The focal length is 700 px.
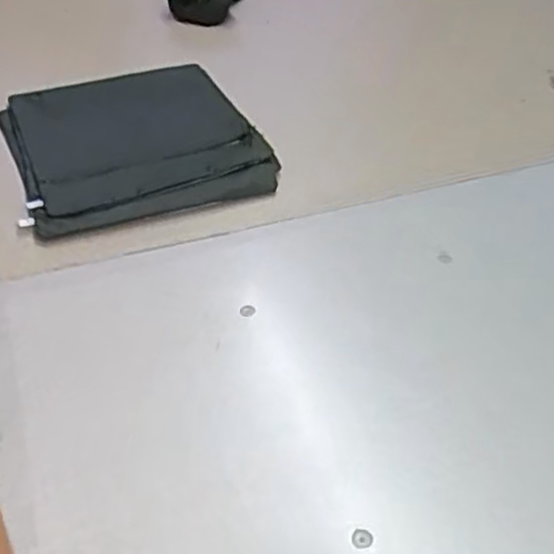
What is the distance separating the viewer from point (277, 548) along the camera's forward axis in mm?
489

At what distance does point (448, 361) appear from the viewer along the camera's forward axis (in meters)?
0.628

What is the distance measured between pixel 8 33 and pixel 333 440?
109.1 centimetres

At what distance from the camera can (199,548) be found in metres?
0.492

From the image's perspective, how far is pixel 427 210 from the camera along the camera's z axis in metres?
0.782

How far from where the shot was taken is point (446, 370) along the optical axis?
0.620m

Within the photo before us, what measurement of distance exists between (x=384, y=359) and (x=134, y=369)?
220 mm

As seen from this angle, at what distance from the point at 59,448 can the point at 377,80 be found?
85.9cm

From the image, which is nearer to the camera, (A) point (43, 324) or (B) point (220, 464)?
(B) point (220, 464)

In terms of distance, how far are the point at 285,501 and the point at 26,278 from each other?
339 mm

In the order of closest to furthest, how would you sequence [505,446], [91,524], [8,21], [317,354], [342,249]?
1. [91,524]
2. [505,446]
3. [317,354]
4. [342,249]
5. [8,21]

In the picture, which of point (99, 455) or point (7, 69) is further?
point (7, 69)

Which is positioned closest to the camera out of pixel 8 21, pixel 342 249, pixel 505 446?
pixel 505 446

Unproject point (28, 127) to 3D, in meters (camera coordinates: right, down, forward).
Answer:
(-0.322, -0.195, 0.908)

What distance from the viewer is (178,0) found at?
113.5 centimetres

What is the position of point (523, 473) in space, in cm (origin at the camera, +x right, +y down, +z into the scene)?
(19.2, 15.3, 54.6)

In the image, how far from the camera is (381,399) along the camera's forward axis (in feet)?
1.940

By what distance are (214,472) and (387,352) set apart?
19.2cm

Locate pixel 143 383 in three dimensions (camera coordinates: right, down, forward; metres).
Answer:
(-0.114, 0.090, 0.600)

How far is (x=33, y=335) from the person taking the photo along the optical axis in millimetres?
641

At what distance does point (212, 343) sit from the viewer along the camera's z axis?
631 mm

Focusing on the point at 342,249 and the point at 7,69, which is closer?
the point at 342,249

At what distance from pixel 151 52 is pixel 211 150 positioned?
407 mm
